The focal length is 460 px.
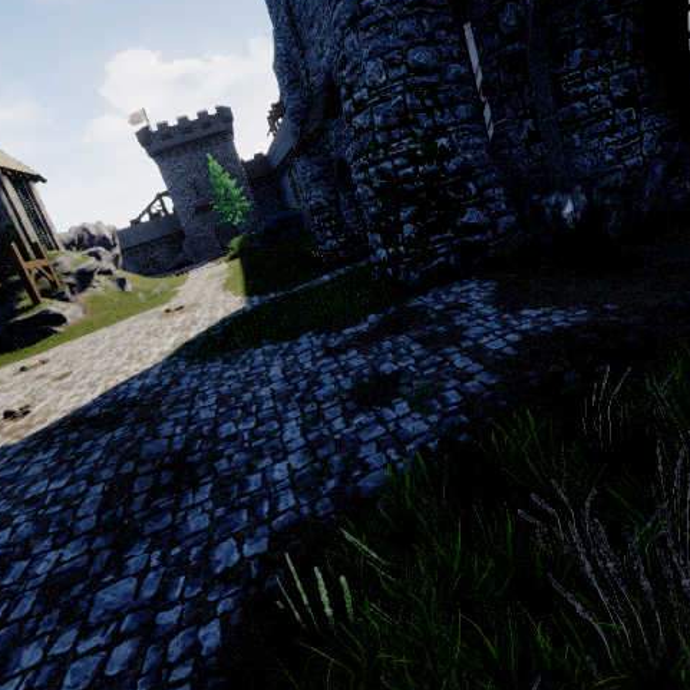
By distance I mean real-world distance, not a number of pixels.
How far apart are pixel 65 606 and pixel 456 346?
6.02 meters

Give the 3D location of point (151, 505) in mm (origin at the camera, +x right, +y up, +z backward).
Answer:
(-2463, -2014, -6053)

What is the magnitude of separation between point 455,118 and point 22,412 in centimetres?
1266

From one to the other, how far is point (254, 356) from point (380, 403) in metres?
4.88

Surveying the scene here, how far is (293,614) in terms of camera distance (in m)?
3.89

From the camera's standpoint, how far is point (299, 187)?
47494mm

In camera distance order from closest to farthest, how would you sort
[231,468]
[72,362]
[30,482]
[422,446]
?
[422,446], [231,468], [30,482], [72,362]

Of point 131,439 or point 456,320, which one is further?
point 456,320

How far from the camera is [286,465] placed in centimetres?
599

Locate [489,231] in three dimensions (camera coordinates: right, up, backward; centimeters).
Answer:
(381, 301, -1187)

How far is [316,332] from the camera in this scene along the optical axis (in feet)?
36.5

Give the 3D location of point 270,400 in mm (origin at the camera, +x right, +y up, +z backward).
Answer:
(-1288, -934, -8029)

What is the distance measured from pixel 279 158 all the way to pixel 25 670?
5203 centimetres

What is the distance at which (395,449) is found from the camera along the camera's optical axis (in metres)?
5.52

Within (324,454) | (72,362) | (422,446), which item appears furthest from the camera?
(72,362)

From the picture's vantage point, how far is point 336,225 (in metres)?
19.7

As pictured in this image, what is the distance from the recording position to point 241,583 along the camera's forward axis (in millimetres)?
4379

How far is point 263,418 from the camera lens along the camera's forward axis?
7.47 meters

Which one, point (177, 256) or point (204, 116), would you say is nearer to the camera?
point (177, 256)

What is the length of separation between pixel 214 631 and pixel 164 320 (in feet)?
49.8

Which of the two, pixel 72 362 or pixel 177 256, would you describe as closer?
pixel 72 362

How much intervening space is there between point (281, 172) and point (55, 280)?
35107 mm

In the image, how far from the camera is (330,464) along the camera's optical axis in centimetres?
557
